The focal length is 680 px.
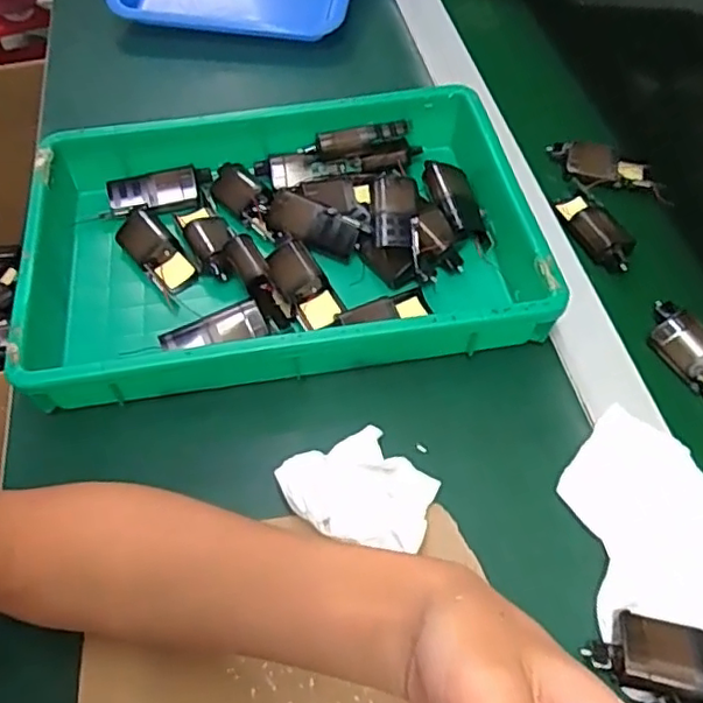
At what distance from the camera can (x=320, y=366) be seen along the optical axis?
1.582ft

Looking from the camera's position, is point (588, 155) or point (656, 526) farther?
point (588, 155)

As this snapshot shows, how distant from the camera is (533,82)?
1.00 m

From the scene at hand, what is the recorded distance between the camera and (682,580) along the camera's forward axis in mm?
408

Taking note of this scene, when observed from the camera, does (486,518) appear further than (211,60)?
No

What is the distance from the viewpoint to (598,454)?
45.6 centimetres

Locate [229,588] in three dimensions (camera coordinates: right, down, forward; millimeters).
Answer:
(-55, 104, 305)

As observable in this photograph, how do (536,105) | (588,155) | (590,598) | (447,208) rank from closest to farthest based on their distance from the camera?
(590,598) → (447,208) → (588,155) → (536,105)

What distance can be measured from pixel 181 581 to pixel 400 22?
64.8 cm

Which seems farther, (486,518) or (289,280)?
(289,280)

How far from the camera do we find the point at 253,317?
1.631 ft

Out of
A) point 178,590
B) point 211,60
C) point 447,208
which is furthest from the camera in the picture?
point 211,60

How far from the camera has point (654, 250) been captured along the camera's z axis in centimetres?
58.4

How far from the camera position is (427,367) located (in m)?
0.50

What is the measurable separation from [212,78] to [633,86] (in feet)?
2.17

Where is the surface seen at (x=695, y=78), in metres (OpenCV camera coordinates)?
(0.513, -0.409, 1.016)

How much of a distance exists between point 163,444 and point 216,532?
0.18 meters

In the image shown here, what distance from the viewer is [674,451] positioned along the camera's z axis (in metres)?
0.46

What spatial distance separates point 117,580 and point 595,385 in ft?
1.10

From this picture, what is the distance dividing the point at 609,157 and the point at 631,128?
0.56 m

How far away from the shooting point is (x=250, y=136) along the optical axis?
569 mm

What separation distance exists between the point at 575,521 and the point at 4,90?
33.85 inches

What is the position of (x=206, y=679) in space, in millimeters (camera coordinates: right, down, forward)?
(-80, 179, 380)
